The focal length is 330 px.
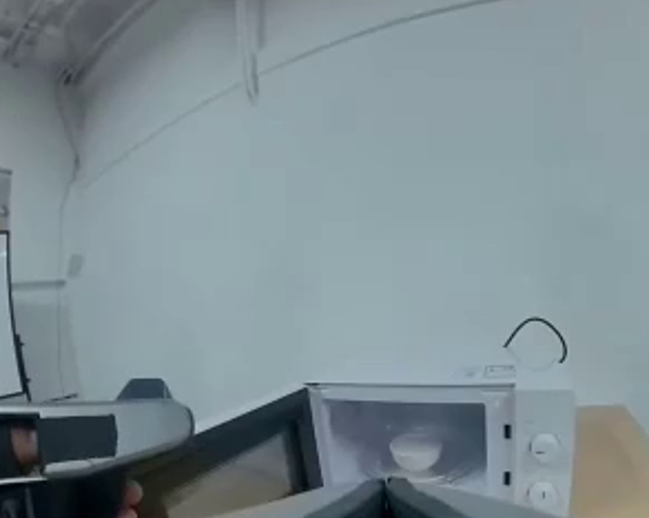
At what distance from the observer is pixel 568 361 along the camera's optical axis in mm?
754

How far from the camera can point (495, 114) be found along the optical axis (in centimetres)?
90.4

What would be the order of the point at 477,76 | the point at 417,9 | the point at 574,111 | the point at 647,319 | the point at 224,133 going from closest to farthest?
the point at 647,319 → the point at 574,111 → the point at 477,76 → the point at 417,9 → the point at 224,133

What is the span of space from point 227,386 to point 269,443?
1000 millimetres

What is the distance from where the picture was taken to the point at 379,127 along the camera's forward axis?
3.548 ft

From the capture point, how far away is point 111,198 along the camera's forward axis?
1.836 m

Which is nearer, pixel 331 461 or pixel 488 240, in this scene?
pixel 331 461

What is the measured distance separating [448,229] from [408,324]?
31.9 centimetres

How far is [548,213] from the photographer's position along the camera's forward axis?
815 millimetres

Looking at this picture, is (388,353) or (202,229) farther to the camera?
(202,229)

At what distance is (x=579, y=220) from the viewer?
0.770m

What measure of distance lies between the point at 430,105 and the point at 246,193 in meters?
0.748

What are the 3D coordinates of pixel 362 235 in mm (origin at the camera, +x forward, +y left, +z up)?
(1086, -120, 77)

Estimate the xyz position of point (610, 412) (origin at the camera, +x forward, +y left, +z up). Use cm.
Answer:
(63.2, -76.4, -40.4)

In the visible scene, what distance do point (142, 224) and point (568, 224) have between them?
71.60 inches

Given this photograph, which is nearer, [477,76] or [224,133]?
[477,76]

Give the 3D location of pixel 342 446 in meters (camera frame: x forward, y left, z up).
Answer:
(0.523, -0.022, -0.323)

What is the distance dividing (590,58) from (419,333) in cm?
102.8

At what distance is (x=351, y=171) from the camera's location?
3.675 ft

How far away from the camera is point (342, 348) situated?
3.604 feet

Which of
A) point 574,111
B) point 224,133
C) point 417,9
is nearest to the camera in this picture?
point 574,111

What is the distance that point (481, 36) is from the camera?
93.4 centimetres

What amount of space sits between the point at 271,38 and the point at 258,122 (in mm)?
395
